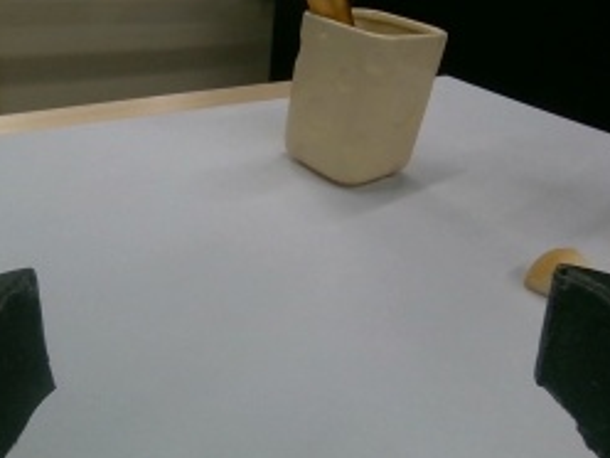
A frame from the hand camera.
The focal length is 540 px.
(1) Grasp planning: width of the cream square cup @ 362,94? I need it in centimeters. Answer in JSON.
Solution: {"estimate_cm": 10.0}
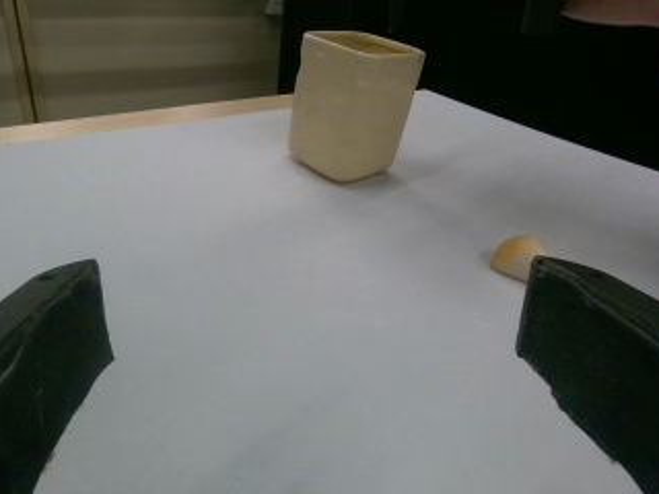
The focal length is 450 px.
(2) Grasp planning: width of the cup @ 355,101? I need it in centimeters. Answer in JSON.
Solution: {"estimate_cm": 9.8}
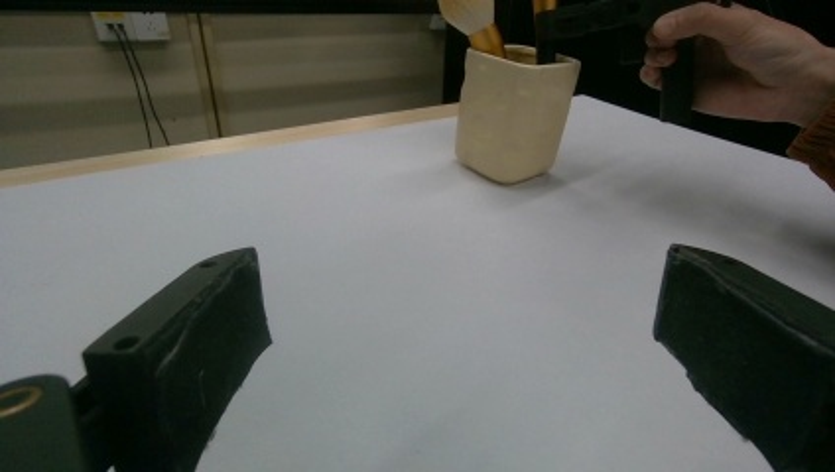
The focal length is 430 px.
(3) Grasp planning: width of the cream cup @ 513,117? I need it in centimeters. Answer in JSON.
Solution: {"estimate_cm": 10.0}
